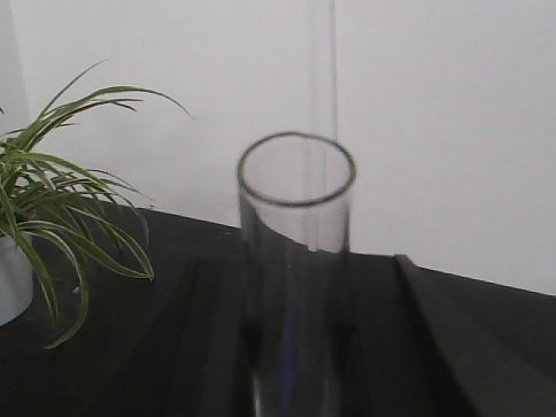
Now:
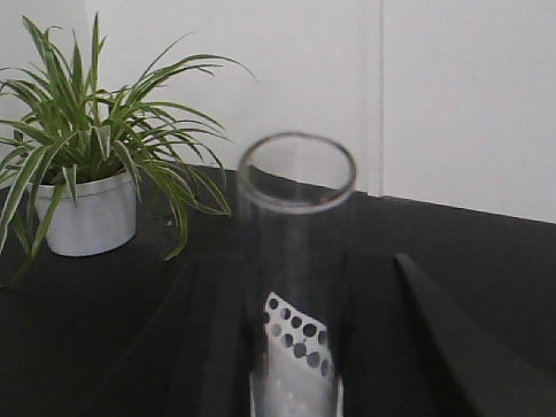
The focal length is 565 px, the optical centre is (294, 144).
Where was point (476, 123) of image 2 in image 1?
[444, 170]
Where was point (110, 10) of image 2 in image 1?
[37, 31]
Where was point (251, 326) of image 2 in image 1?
on the gripper
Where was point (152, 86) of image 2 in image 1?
[51, 126]
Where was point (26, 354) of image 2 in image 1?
out of view
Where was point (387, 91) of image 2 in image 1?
[341, 129]
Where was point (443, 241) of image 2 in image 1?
hidden
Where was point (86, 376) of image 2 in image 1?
out of view
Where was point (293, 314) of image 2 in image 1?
moved
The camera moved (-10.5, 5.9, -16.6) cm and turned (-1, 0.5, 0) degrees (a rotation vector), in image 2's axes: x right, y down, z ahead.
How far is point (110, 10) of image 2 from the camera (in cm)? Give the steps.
Match in image 1: (37, 31)
Lens distortion: small
With the camera's turn undone = (37, 31) rotated by (1, -0.5, 0) degrees = (30, 20)
Parallax in x = 30 - 110 = -80 px
Pixels from centre = 30 - 294 = -264 px
Depth = (focal length × move right - pixels from centre × move ahead) / parallax = (565 × (-10.5) - (-264) × (-16.6)) / (-80) = (-5932.5 - 4382.4) / (-80) = -10314.9 / (-80) = 128.9 cm
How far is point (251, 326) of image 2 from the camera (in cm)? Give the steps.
Match in image 1: it moves with the camera, so can't triangulate
Depth ≈ 9.6 cm
